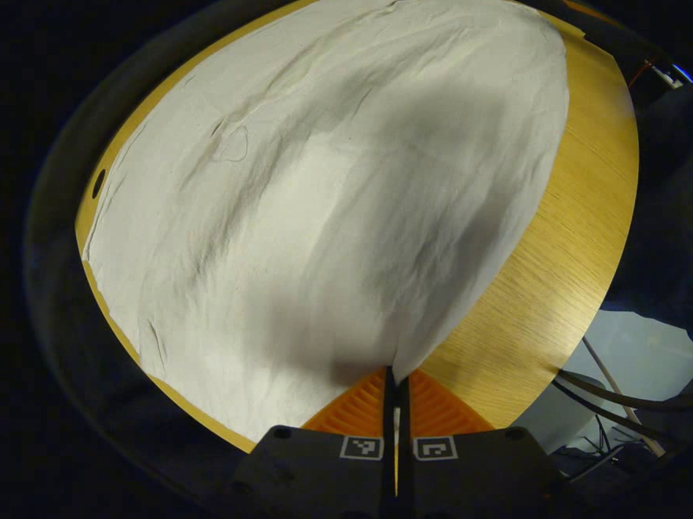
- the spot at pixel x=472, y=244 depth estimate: 9.5 centimeters
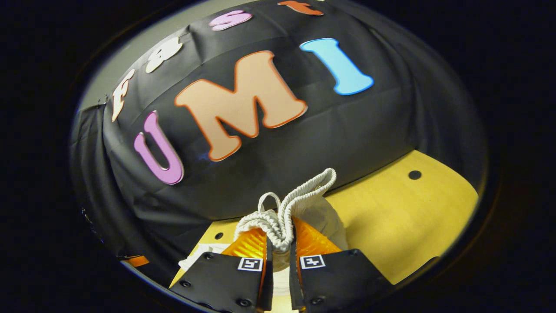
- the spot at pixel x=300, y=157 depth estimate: 46.3 centimeters
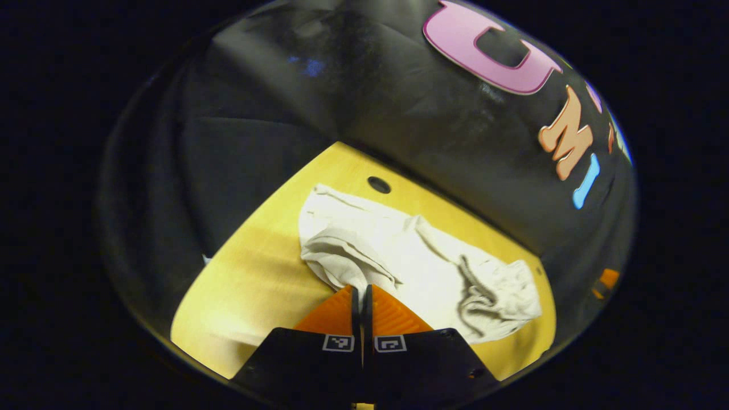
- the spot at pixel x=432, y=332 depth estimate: 6.6 centimeters
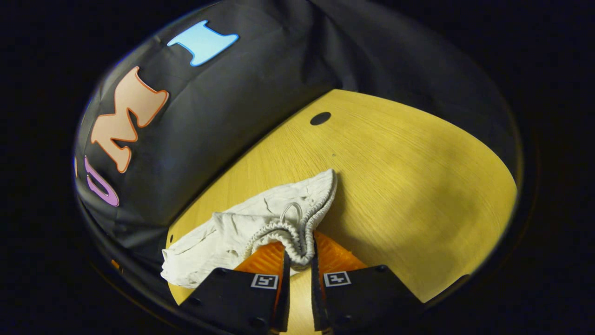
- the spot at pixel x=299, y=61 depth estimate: 34.1 centimeters
